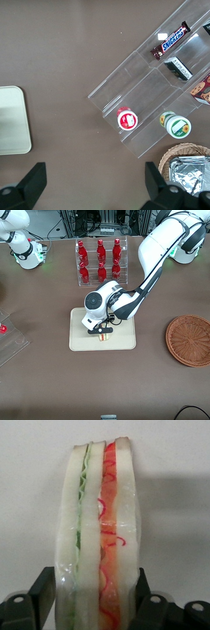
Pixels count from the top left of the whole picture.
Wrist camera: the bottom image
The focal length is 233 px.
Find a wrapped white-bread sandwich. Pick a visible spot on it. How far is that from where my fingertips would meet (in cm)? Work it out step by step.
Where the fingertips would meet: pixel (95, 577), depth ≈ 16.3 cm
Wrapped white-bread sandwich: pixel (97, 535), depth ≈ 13.5 cm
Ahead = object depth - fingertip depth = 13.5 - 16.3 = -2.8 cm
Right of the fingertips ≈ 0.3 cm
Down from the fingertips ≈ -3.4 cm
Straight-line distance = √(ahead² + right² + down²) = √((-2.8)² + 0.3² + (-3.4)²) = 4.4 cm
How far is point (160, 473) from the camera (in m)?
0.195
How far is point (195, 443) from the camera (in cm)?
18.7
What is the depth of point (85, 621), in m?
0.125
